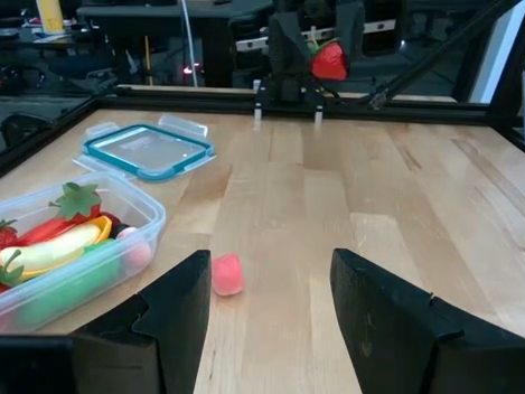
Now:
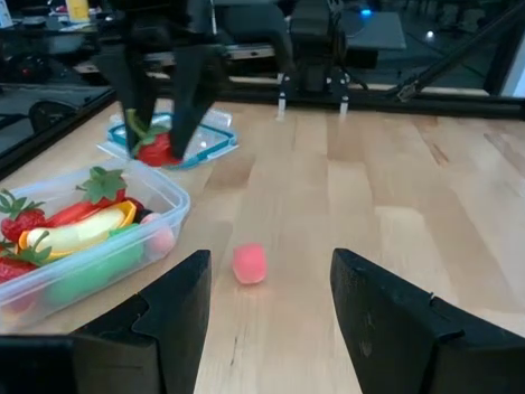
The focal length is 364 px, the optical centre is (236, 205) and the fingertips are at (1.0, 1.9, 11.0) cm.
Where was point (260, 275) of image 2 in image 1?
[237, 286]
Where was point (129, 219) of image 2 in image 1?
[104, 235]
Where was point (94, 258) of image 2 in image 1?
[69, 275]
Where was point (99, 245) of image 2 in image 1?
[73, 262]
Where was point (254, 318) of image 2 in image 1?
[232, 330]
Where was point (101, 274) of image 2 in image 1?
[76, 292]
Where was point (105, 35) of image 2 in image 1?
[80, 46]
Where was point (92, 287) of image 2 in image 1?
[67, 305]
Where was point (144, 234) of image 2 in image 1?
[121, 249]
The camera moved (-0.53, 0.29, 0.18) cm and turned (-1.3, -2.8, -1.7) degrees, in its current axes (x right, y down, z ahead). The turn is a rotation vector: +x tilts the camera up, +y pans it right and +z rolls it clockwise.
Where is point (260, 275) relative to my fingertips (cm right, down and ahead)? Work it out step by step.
Match in image 1: (237, 286)
Lens distortion: small
With the camera's turn undone = (237, 286) rotated by (1.3, 2.8, 1.7) degrees = (252, 278)
Disparity in x = 252 - 260 = -8 px, too small to triangulate
Depth by eye ≈ 28.2 cm
Right of the camera = (x - centre x) · depth / focal length = (260 - 236) · 28.2 / 364 = 1.9 cm
Down from the camera = (y - centre y) · depth / focal length = (275 - 205) · 28.2 / 364 = 5.4 cm
Offset = (right, down, depth) - fingertips = (1.9, 5.4, 28.2) - (1.0, 1.9, 11.0) = (0.9, 3.5, 17.2) cm
Would closing now pinch that exact spot? no
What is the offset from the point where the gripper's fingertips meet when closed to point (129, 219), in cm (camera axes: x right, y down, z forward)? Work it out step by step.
Match in image 1: (104, 235)
Lens distortion: small
With the camera's turn undone = (104, 235) rotated by (1.3, 2.8, 1.7) degrees = (123, 223)
Disparity in x = 123 - 129 = -6 px, too small to triangulate
Depth by eye ≈ 31.1 cm
Right of the camera = (x - centre x) · depth / focal length = (129 - 236) · 31.1 / 364 = -9.1 cm
Down from the camera = (y - centre y) · depth / focal length = (219 - 205) · 31.1 / 364 = 1.2 cm
Offset = (right, down, depth) - fingertips = (-9.1, 1.2, 31.1) - (1.0, 1.9, 11.0) = (-10.1, -0.7, 20.1) cm
Would closing now pinch that exact spot? no
